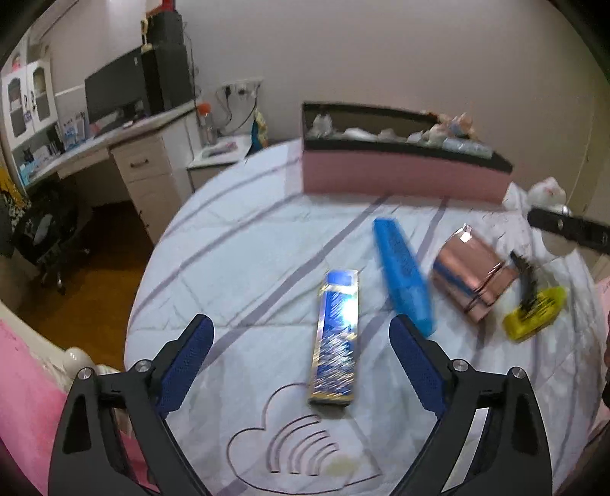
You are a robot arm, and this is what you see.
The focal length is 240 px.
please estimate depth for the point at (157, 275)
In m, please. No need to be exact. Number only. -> 0.15
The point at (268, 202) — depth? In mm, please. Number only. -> 216
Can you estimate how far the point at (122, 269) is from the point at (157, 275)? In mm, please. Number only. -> 1346
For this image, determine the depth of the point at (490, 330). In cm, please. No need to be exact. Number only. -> 11
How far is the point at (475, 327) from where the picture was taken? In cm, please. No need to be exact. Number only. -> 11
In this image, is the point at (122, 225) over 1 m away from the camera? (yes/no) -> yes
